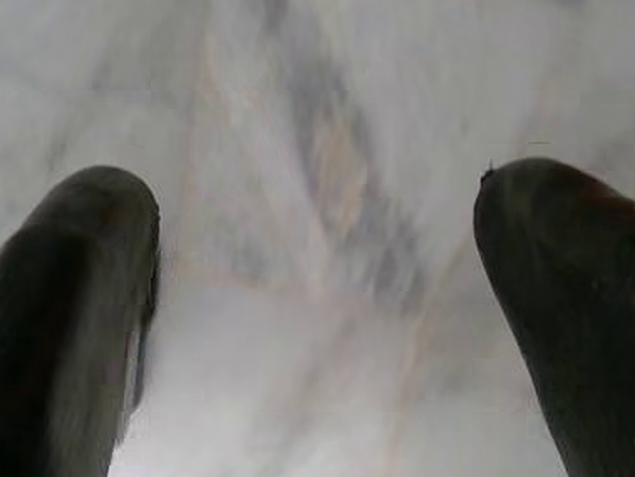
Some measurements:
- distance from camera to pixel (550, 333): 8 cm
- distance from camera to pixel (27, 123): 59 cm
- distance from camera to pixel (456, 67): 65 cm
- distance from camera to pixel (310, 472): 66 cm
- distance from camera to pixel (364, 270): 65 cm
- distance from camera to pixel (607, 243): 8 cm
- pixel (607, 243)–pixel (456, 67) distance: 60 cm
